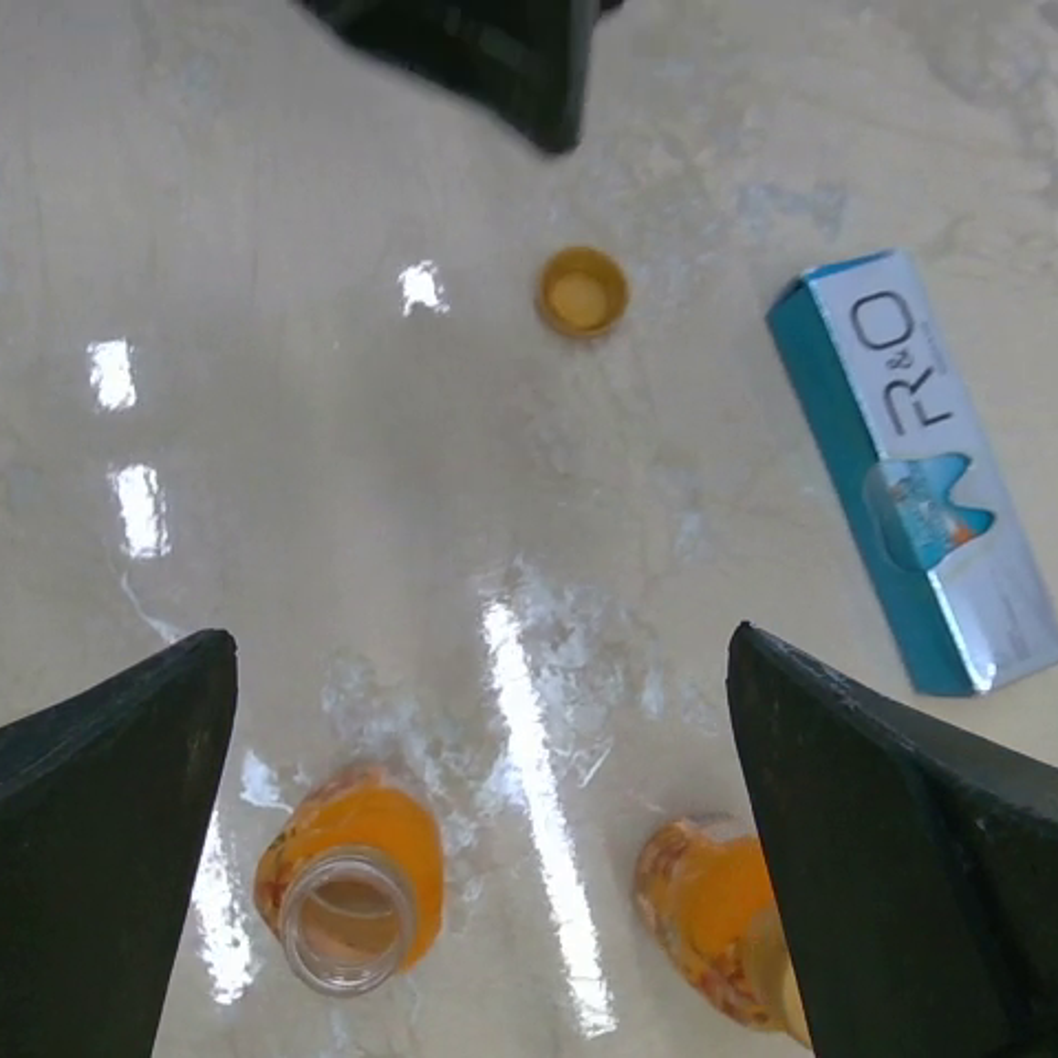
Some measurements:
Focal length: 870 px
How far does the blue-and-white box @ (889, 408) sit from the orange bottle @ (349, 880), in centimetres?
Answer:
Just about 27.9 centimetres.
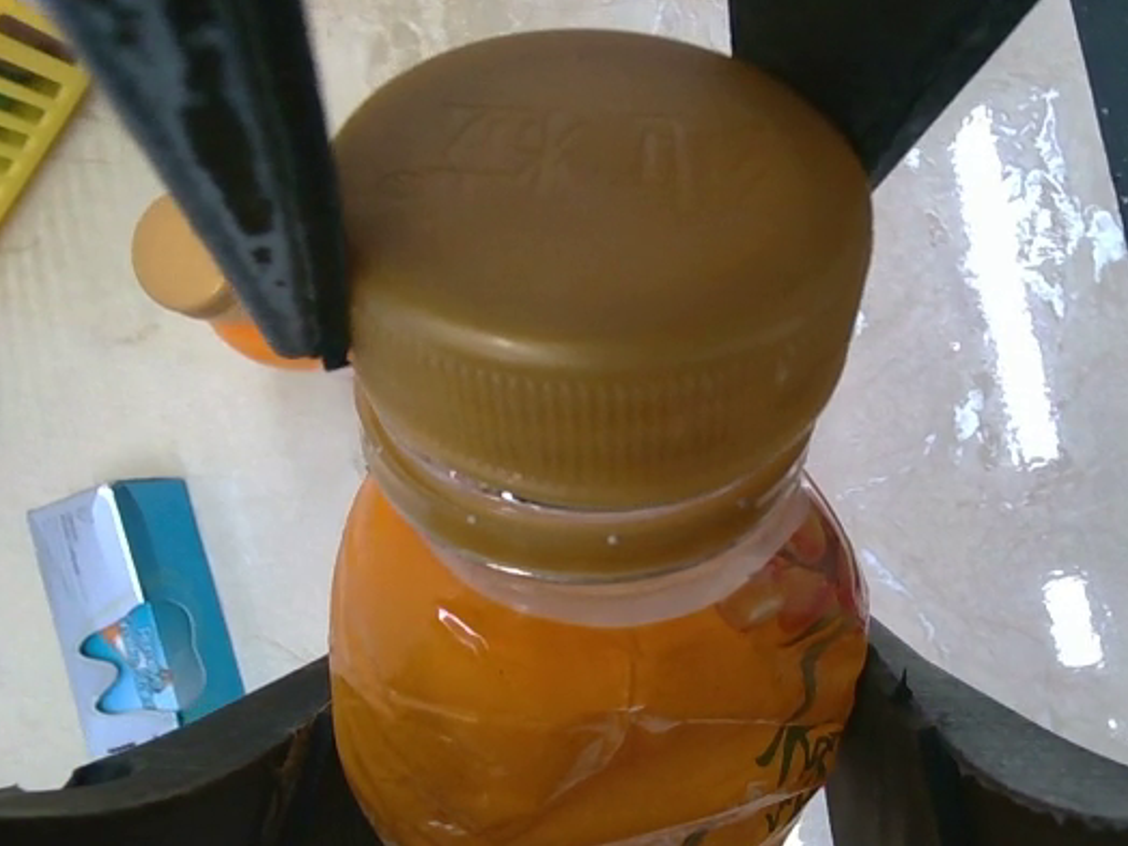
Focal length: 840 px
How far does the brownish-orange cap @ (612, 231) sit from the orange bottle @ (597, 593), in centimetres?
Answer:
Just about 3.1 centimetres.
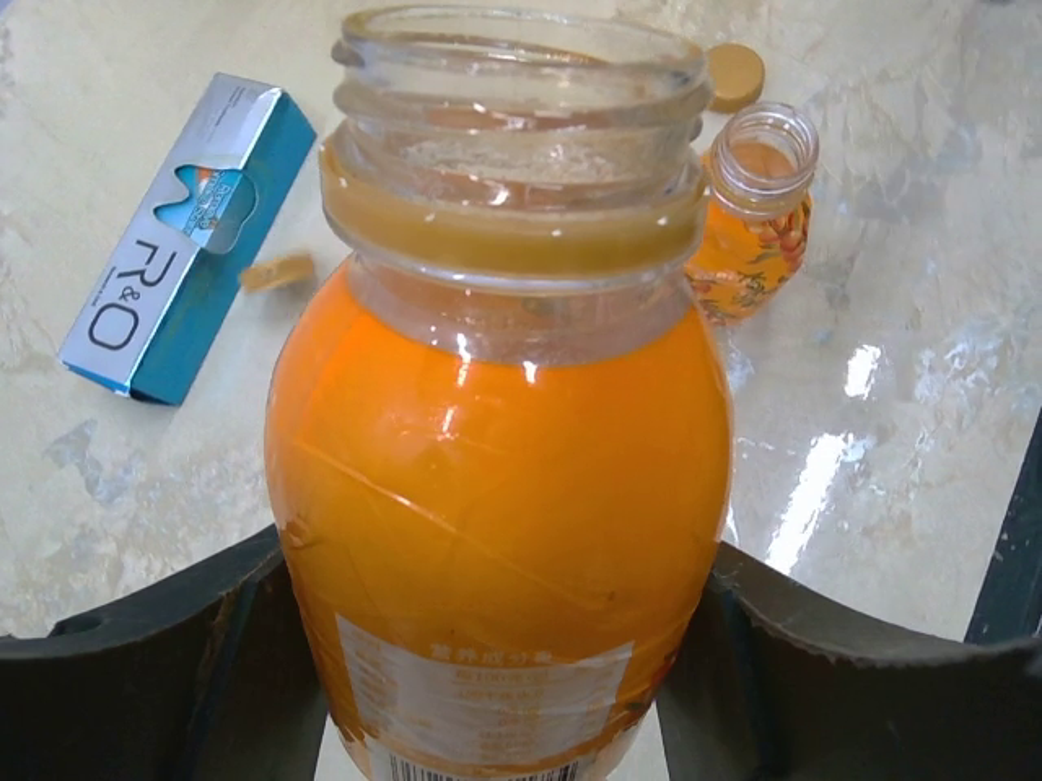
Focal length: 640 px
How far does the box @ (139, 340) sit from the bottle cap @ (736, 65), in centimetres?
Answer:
Just about 36.0 centimetres.
